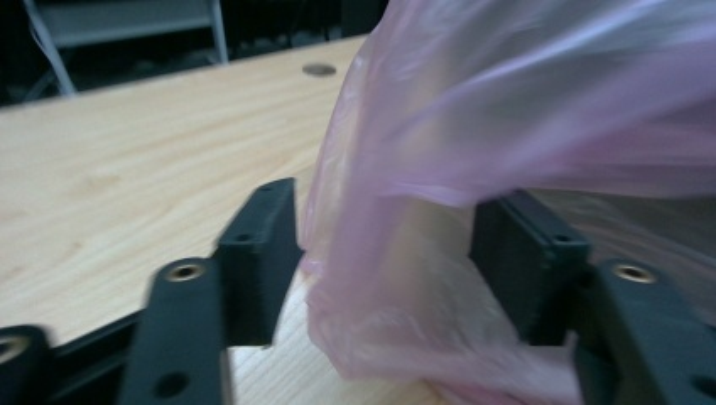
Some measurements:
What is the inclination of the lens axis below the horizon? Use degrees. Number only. 41
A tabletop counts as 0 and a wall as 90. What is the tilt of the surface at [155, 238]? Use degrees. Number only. 0
